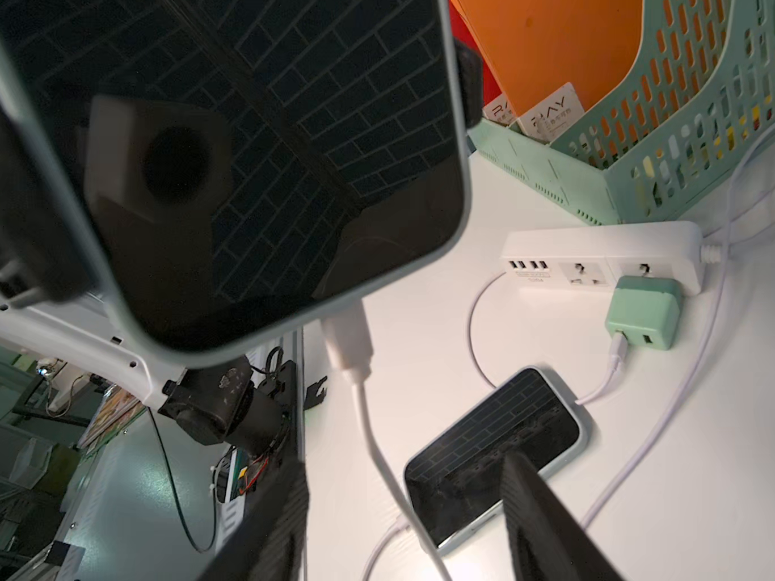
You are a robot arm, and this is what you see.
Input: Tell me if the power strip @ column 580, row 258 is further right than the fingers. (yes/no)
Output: yes
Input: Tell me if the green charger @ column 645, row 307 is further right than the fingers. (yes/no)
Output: yes
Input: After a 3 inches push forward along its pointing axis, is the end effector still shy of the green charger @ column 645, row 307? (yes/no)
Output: yes
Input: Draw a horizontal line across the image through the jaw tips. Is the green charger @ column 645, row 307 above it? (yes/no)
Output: yes
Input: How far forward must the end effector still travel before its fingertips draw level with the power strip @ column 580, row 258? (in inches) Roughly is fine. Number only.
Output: 9
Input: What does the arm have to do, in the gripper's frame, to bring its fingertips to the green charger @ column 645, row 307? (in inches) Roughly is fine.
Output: 7 right, 3 down, 7 forward
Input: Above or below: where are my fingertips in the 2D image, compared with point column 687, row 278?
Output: below
